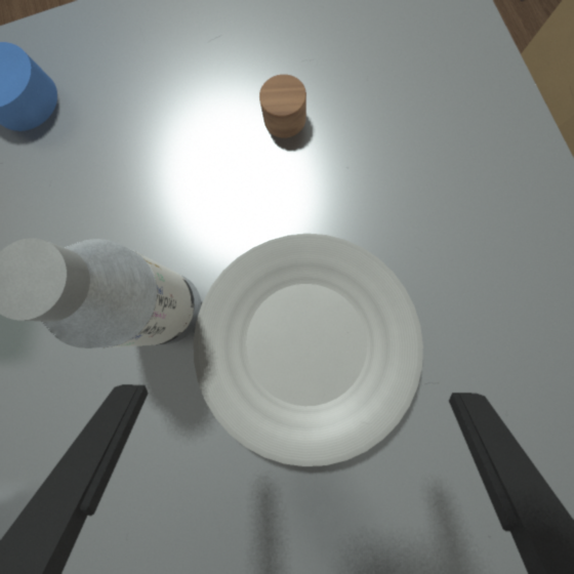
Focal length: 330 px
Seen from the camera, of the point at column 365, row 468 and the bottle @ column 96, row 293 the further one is the point at column 365, row 468.
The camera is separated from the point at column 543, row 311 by two hundred twenty-two millimetres.
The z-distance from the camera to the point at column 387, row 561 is two hundred four millimetres.
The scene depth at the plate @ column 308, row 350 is two hundred twenty-two millimetres.
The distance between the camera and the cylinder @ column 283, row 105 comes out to two hundred twenty-seven millimetres.
